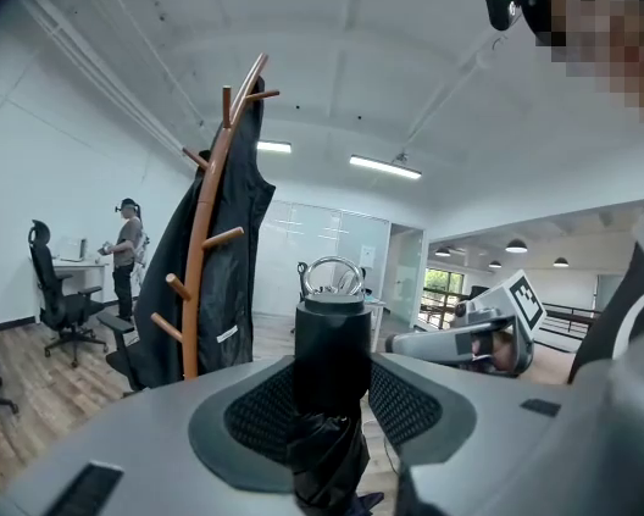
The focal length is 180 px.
between the point at column 470, row 122 and the folded black umbrella which is further from camera the point at column 470, row 122
